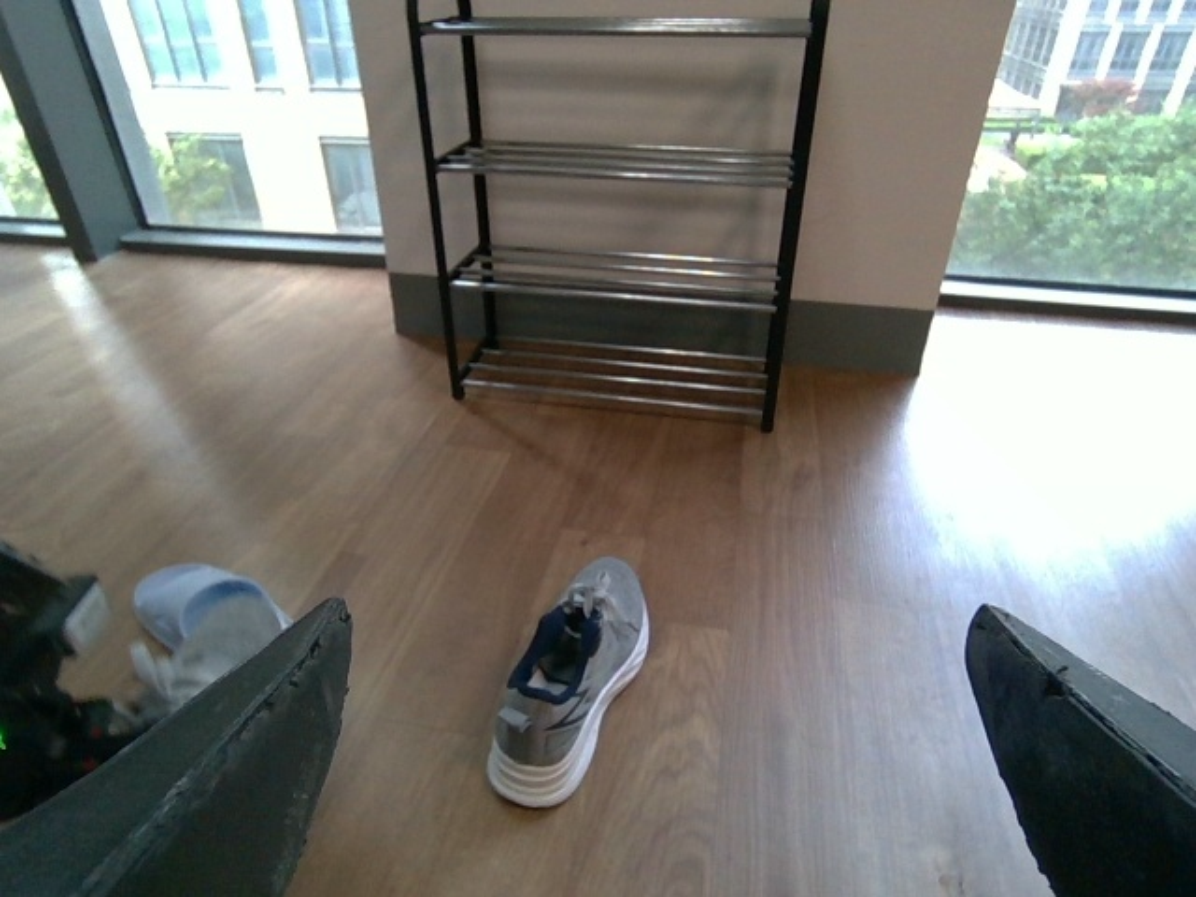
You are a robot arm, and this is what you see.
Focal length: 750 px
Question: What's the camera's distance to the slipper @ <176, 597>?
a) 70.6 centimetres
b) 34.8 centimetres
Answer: a) 70.6 centimetres

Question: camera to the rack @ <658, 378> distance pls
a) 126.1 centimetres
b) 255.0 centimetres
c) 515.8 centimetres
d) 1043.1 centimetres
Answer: a) 126.1 centimetres

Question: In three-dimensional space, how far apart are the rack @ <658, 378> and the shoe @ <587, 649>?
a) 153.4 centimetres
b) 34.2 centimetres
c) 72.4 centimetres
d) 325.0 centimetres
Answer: c) 72.4 centimetres

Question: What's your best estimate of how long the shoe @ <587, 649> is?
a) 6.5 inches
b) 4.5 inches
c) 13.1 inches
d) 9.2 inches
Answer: d) 9.2 inches

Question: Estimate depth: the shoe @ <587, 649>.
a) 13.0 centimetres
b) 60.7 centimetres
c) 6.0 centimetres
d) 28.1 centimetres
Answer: b) 60.7 centimetres

